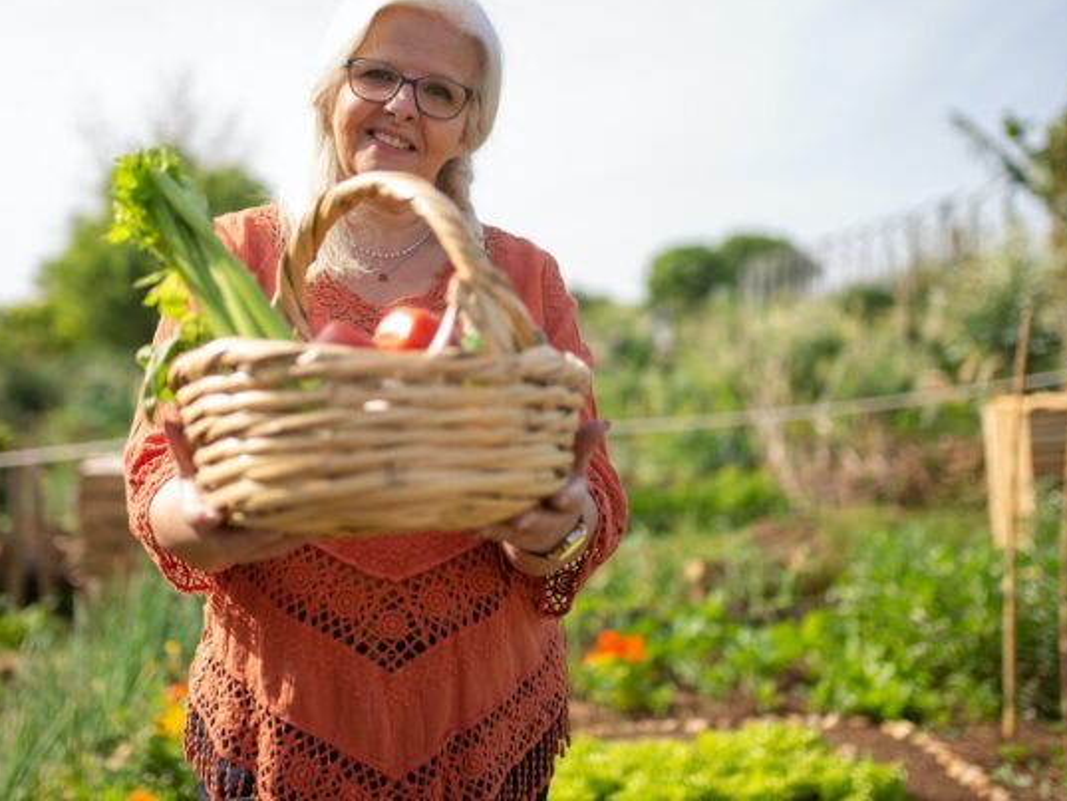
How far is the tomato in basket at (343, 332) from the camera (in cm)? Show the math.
Endpoints: (314, 337), (372, 345)
Real span ≈ 6.4 cm
Span in pixels = √((372 − 314)² + (345 − 337)²) = 59 px
Focal length ≈ 1110 px
Depth = focal length × real span / span in pixels = 1110 × 6.4 / 59 = 120.4 cm
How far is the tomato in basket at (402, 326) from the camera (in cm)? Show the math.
Endpoints: (375, 328), (439, 328)
Real span ≈ 7.2 cm
Span in pixels = 439 − 375 = 64 px
Depth = focal length × real span / span in pixels = 1110 × 7.2 / 64 = 124.9 cm
